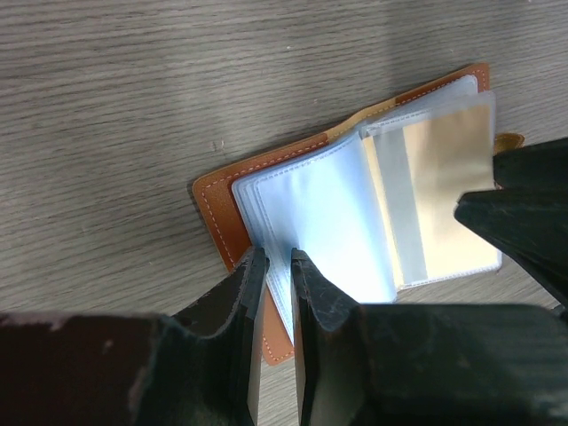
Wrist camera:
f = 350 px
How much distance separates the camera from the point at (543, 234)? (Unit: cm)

It's about 11.8cm away.

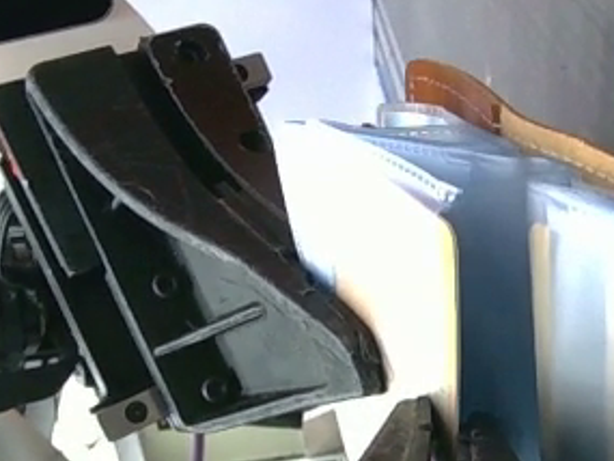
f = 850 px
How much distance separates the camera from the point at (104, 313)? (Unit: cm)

It's about 23.9cm away.

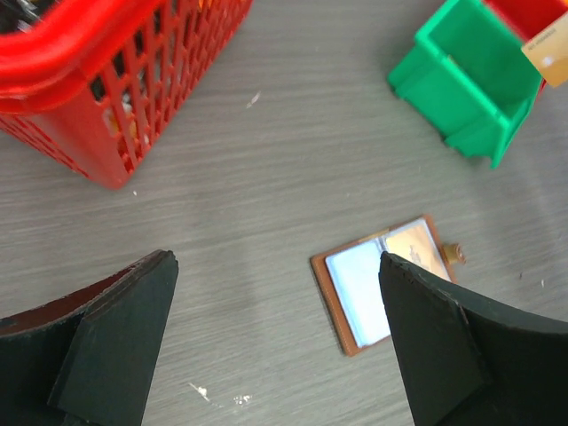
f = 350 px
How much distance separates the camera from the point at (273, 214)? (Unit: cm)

It's about 35.5cm away.

